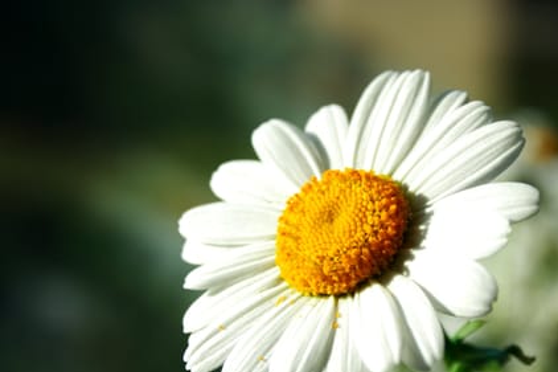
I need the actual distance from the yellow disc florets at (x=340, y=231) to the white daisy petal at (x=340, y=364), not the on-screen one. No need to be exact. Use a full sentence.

The vector from the yellow disc florets at (x=340, y=231) to the white daisy petal at (x=340, y=364) has a length of 2 centimetres.

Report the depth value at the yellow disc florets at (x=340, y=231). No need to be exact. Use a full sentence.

The range from the camera to the yellow disc florets at (x=340, y=231) is 15 centimetres.

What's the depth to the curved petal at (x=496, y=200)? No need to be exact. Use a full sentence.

The curved petal at (x=496, y=200) appears at a camera distance of 13 centimetres.

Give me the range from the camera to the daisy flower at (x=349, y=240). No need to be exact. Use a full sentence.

From the viewpoint of this photo, the daisy flower at (x=349, y=240) is 14 centimetres away.

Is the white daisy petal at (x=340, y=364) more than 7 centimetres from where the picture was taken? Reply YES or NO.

YES.

